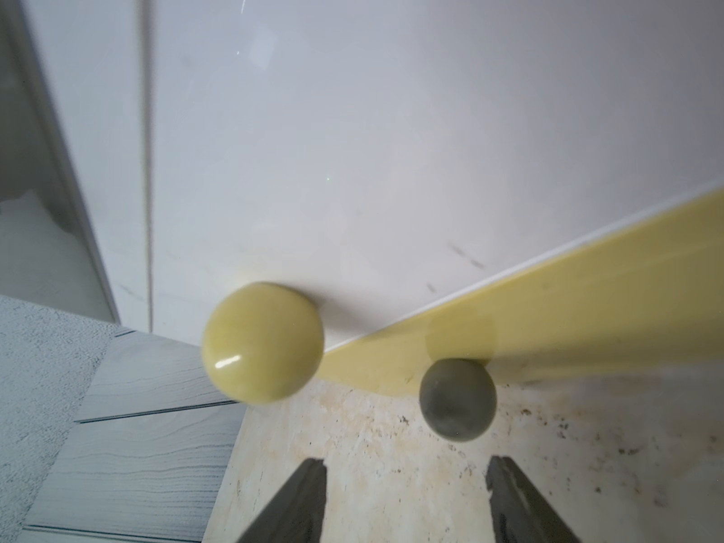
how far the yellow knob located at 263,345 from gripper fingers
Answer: The gap between the jaw tips and the yellow knob located at 263,345 is about 2.3in.
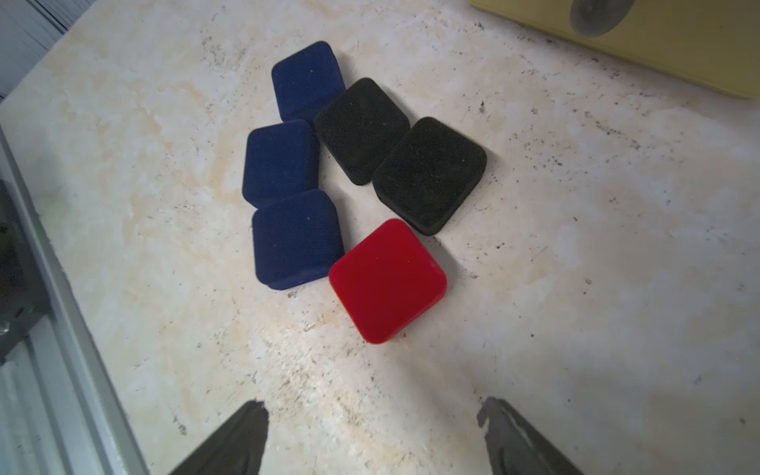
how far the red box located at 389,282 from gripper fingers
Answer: The gap between the jaw tips and the red box located at 389,282 is about 2.6in.
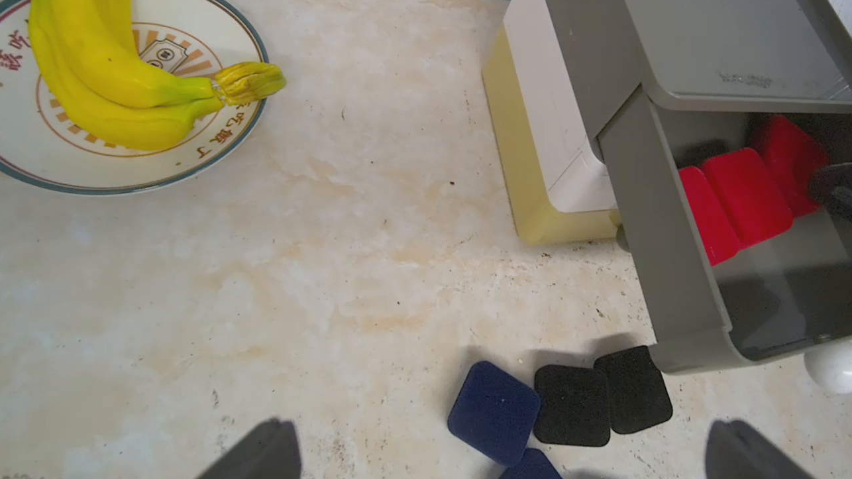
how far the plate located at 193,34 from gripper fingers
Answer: The gap between the jaw tips and the plate located at 193,34 is about 16.5in.
